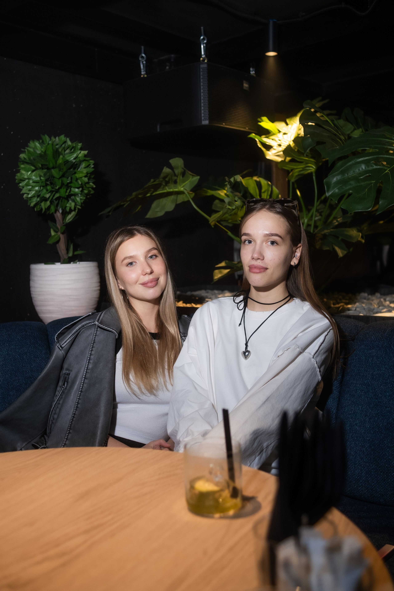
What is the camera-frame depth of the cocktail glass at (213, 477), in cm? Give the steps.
Edge pixels: (213, 438), (213, 517)
True size across the view ≈ 11.8 cm
Size in the image = 517 − 438 = 79 px
Focal length ≈ 570 px
Distance = focal length × true size / size in the image = 570 × 11.8 / 79 = 85.1 cm
